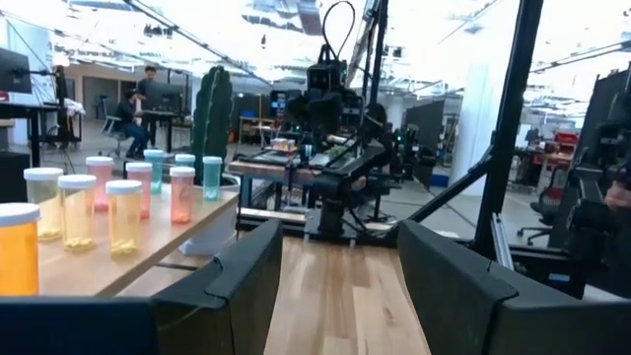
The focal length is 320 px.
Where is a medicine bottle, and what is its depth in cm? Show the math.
Location: (40, 177)
Endpoints: (43, 168), (43, 241)
Apparent span = 241 − 168 = 73 px
True span ≈ 6.4 cm
Depth = focal length × true span / apparent span = 320 × 6.4 / 73 = 28.1 cm
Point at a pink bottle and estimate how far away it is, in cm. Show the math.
Location: (100, 164)
Endpoints: (100, 156), (100, 211)
Apparent span = 211 − 156 = 55 px
True span ≈ 6.4 cm
Depth = focal length × true span / apparent span = 320 × 6.4 / 55 = 37.2 cm
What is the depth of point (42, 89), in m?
3.499
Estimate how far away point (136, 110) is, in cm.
484.5
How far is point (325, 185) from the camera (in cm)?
74.6
